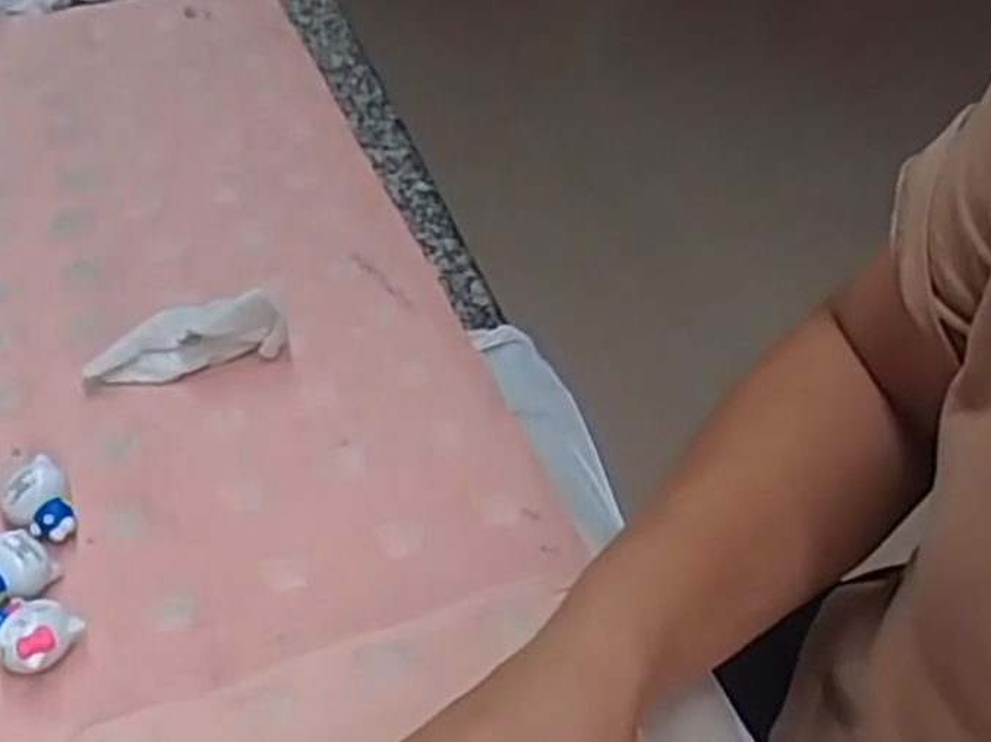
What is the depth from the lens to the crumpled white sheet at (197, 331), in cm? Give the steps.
Opposite edges: (81, 371), (286, 324)
Real size parallel to the image plane ≈ 9.5 cm
Size in pixels = √((286 − 81)² + (371 − 324)²) = 210 px
Focal length ≈ 1030 px
Depth = focal length × real size ÷ size in pixels = 1030 × 9.5 ÷ 210 = 46.6 cm
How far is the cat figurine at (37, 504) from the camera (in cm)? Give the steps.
Opposite edges: (38, 453), (38, 539)
Real size parallel to the image plane ≈ 3.4 cm
Size in pixels = 539 − 453 = 86 px
Depth = focal length × real size ÷ size in pixels = 1030 × 3.4 ÷ 86 = 40.7 cm
